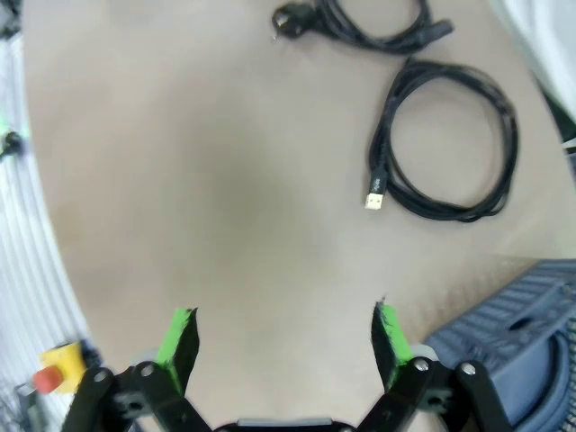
Query: Where along the depth axis is the surface at (215, 34), counting from the camera?
Result: approximately 296 mm
Query: Find the distance between the surface at (134, 41) and the camera.
Result: approximately 295 mm
Query: i need the depth for the surface at (447, 253)
Result: approximately 293 mm
Query: Give me the range from the camera to the surface at (245, 166).
Result: approximately 293 mm
Query: What's the camera's distance to the surface at (151, 167)?
Result: approximately 292 mm
Query: distance from camera to the surface at (238, 220)?
Result: approximately 292 mm
